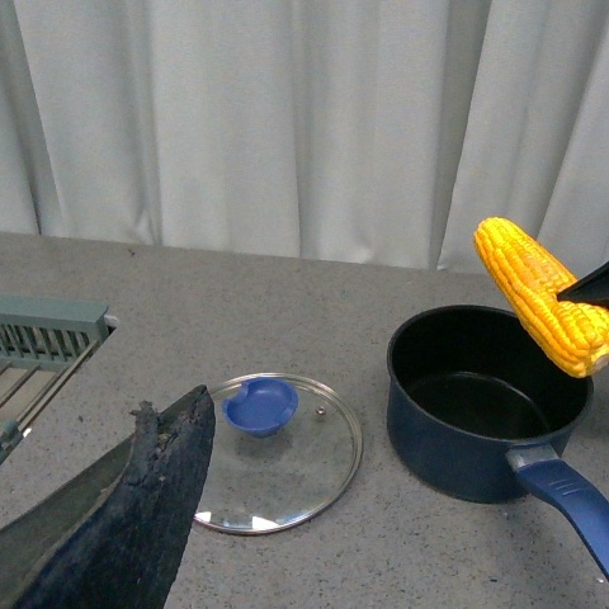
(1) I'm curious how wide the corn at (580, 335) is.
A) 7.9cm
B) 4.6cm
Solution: B
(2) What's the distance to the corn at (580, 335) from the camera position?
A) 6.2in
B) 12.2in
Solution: B
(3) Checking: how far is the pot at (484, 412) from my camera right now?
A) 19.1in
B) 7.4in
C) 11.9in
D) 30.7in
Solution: A
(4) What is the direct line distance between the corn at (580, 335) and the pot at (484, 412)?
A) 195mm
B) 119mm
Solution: A
